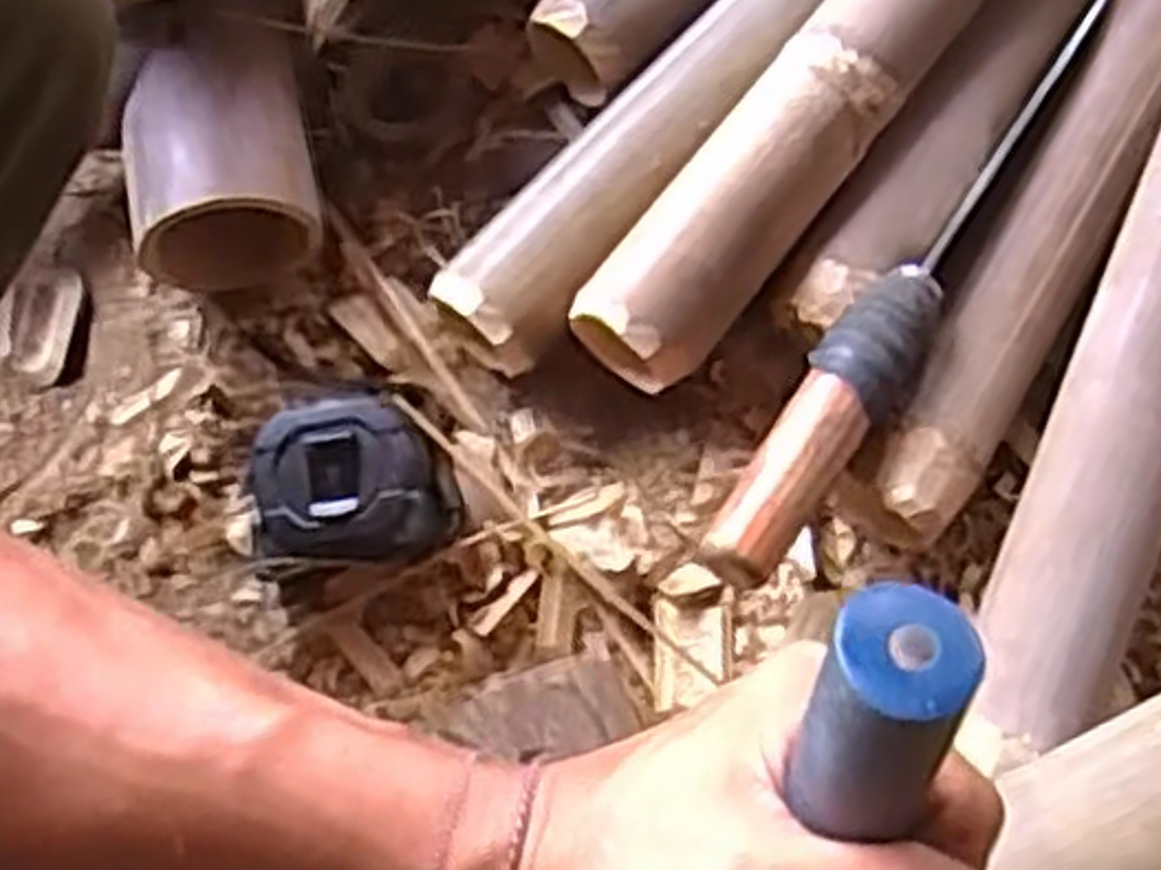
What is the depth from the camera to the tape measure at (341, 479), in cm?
55.1
